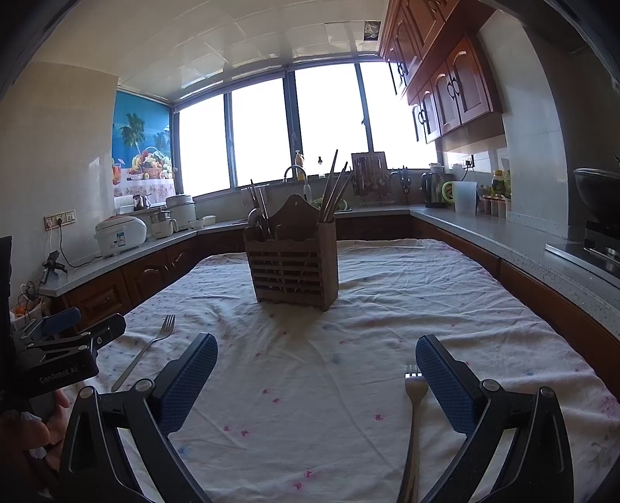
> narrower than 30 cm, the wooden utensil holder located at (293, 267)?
yes
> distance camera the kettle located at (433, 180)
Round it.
That's 127 cm.
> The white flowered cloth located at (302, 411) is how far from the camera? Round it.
Looks like 19 cm.
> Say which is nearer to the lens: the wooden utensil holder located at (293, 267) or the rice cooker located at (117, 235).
Closer: the wooden utensil holder
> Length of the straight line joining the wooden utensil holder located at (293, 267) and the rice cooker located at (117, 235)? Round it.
Roughly 127 cm.
